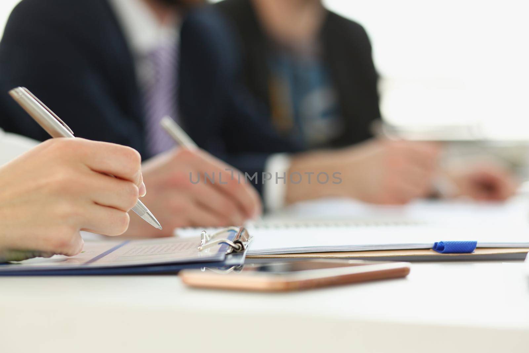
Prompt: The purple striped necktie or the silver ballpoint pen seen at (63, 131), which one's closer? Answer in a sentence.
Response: Of the silver ballpoint pen seen at (63, 131) and the purple striped necktie, the one in front from the camera's view is the silver ballpoint pen.

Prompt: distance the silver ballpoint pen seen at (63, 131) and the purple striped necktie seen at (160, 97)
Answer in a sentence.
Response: The silver ballpoint pen seen at (63, 131) and the purple striped necktie seen at (160, 97) are 48.5 centimeters apart.

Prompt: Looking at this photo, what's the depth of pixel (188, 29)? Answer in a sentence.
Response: Looking through the camera, pixel (188, 29) is about 89.8 centimeters away.

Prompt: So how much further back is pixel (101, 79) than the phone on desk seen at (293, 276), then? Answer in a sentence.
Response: The front-to-back separation from the phone on desk seen at (293, 276) back to pixel (101, 79) is 39.2 centimeters.

